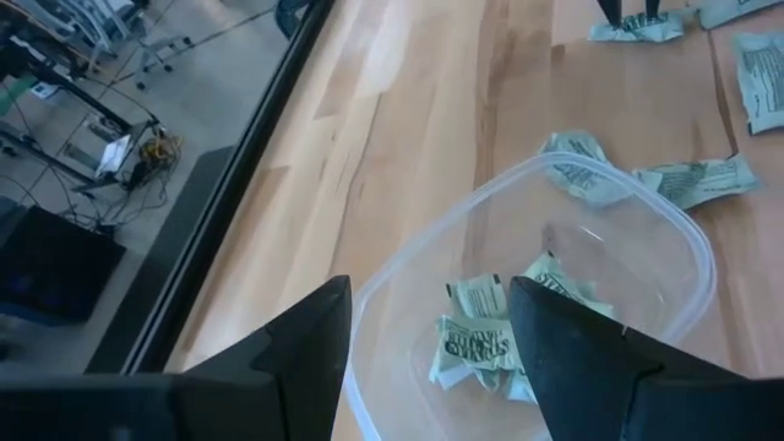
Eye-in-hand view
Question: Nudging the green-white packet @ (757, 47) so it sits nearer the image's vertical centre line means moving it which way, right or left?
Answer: Left.

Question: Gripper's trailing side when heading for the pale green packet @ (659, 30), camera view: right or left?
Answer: Left.

